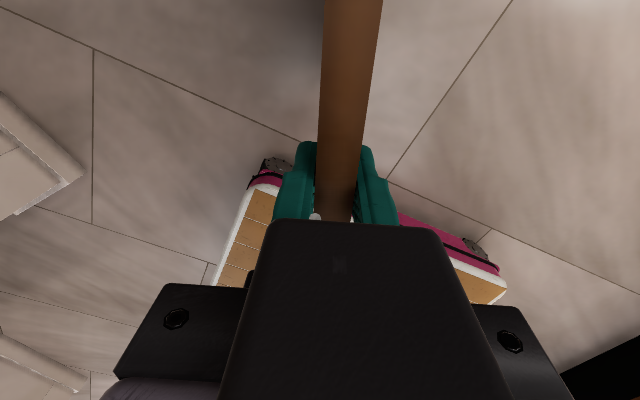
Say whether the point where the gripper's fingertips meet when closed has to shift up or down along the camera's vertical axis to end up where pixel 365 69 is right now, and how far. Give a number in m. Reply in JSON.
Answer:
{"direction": "up", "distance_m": 0.020}

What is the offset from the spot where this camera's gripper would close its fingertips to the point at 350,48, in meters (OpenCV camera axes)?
(0.002, -0.025, -0.071)

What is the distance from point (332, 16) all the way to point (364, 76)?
21mm

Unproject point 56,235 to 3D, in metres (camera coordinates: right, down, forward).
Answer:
(-0.950, 0.128, 1.024)

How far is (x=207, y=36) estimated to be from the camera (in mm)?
651

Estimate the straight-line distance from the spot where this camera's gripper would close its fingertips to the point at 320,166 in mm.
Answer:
48

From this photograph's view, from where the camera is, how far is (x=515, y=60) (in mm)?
656

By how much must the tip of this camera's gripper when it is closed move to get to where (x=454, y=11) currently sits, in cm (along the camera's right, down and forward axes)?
(28.0, -37.7, 44.1)

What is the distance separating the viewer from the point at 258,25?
63.5 centimetres

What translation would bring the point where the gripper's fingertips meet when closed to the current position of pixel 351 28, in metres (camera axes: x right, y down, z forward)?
(0.002, -0.030, -0.074)

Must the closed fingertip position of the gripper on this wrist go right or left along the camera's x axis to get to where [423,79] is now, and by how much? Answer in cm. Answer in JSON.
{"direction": "right", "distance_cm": 24.2}

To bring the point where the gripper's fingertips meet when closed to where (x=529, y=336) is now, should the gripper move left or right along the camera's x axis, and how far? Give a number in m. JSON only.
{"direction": "right", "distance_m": 0.035}

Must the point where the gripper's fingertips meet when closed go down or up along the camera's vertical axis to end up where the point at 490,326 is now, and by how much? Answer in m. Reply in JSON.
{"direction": "down", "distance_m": 0.052}

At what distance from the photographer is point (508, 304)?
115.0 centimetres

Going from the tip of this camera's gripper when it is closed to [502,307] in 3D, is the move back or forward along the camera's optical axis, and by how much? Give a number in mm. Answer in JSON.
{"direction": "back", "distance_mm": 102}

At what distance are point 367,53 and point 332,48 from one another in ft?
0.039

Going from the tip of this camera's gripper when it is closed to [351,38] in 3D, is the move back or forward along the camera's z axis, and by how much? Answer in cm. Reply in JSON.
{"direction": "back", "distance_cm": 7.3}

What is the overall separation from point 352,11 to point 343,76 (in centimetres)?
1.9

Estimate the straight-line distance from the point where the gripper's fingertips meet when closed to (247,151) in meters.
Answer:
0.688

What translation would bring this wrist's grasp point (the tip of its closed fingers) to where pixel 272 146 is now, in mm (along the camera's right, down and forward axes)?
(-142, -125, 632)
